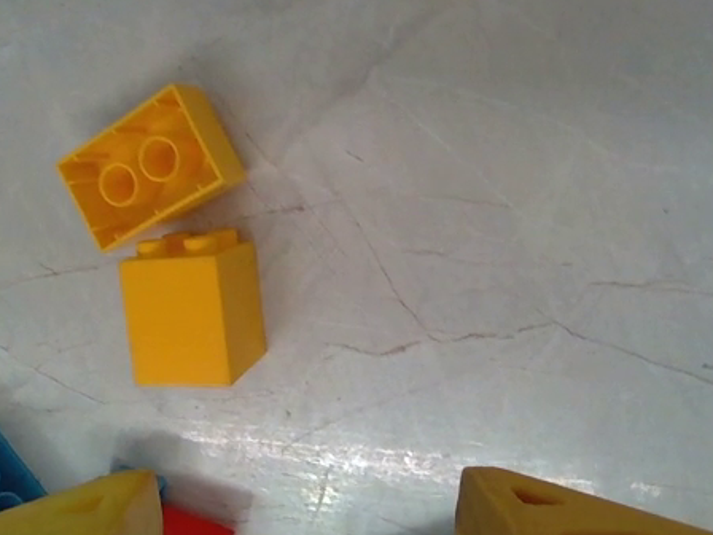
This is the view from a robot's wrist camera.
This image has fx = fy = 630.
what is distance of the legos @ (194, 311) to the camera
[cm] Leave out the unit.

17.4

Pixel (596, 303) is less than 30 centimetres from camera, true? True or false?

true

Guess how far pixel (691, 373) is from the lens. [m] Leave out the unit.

0.184

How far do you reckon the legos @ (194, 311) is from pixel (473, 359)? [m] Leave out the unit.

0.085

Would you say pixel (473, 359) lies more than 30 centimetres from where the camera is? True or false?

false

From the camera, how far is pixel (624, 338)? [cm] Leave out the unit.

18.5

